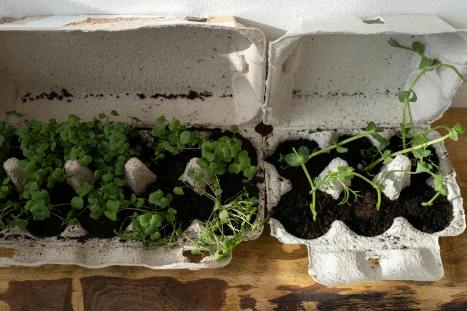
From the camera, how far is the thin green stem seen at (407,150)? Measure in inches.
Around 17 inches.
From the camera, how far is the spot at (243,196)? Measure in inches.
Around 17 inches.
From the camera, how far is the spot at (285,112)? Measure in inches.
Around 18 inches.
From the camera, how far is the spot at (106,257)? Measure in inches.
Around 16 inches.
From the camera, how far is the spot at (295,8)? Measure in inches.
Around 17 inches.
